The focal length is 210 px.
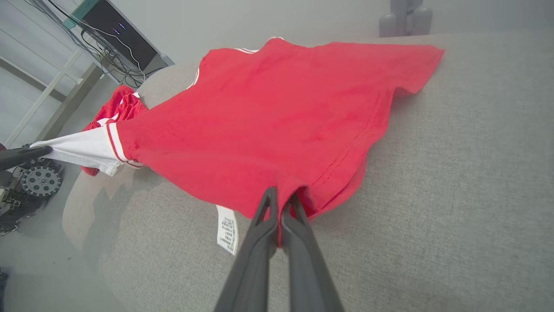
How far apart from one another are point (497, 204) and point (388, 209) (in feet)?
0.267

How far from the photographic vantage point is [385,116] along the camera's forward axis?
0.217 meters

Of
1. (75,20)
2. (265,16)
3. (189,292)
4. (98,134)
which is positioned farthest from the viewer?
(75,20)

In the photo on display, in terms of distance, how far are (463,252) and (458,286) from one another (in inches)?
0.96

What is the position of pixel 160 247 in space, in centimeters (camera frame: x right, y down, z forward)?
(-15.4, 12.2, 28.2)

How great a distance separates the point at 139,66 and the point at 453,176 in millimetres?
1663

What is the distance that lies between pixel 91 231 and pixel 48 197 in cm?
151.6

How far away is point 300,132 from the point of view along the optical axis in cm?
23.9

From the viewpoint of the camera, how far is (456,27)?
48.1cm

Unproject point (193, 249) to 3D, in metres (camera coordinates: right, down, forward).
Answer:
(-0.101, 0.114, 0.257)

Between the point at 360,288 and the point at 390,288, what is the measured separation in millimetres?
23

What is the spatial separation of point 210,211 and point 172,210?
0.069 metres

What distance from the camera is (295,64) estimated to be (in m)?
0.324

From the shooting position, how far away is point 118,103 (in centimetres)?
50.9

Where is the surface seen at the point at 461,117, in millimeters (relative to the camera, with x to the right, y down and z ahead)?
(184, -37, 209)

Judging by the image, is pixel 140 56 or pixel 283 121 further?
pixel 140 56

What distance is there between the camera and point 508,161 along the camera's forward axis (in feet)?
0.576

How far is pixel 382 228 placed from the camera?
18.6 cm

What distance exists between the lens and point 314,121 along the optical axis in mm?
243

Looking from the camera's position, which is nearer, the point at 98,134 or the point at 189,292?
the point at 189,292

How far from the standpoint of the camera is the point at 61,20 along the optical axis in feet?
3.760

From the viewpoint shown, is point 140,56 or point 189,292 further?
point 140,56

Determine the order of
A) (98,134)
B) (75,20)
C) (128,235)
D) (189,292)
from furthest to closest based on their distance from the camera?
(75,20) > (128,235) > (98,134) > (189,292)
